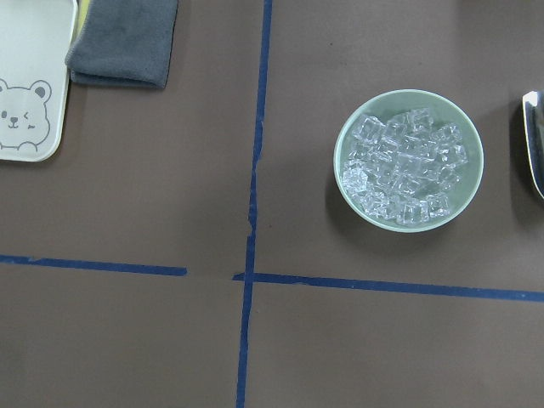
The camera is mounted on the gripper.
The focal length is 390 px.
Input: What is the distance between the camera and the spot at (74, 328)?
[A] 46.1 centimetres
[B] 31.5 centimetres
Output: [A] 46.1 centimetres
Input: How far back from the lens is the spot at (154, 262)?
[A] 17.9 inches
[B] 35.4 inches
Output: [A] 17.9 inches
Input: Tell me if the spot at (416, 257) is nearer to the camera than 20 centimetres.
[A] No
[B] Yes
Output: [A] No
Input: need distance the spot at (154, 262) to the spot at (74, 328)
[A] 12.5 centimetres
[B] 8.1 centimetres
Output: [A] 12.5 centimetres
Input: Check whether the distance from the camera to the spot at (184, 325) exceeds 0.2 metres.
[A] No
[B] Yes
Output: [B] Yes
